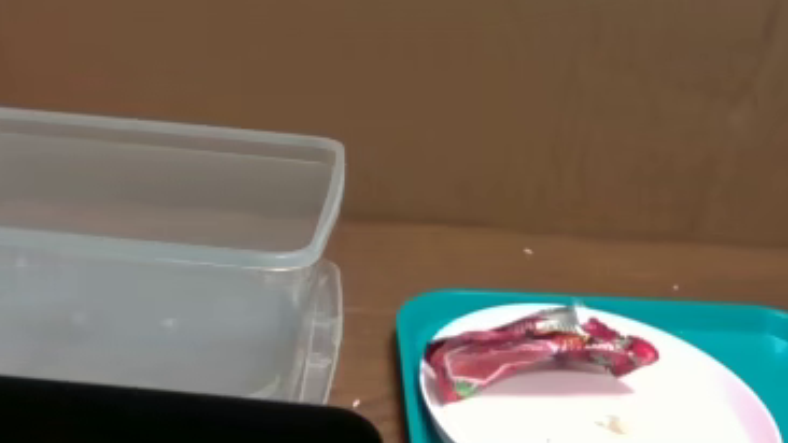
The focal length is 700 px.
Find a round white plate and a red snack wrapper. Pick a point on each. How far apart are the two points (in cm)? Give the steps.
Round white plate: pixel (696, 420), depth ≈ 38.4 cm
Red snack wrapper: pixel (470, 360), depth ≈ 37.5 cm
Gap in the image plane ≈ 13.1 cm
Depth gap = 38.4 - 37.5 = 0.9 cm
Straight-line distance = √(gap in the image plane² + depth gap²) = √(13.1² + 0.9²) = 13.1 cm
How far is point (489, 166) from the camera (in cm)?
58.7
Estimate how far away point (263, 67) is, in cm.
54.3
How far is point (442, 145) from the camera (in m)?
0.577
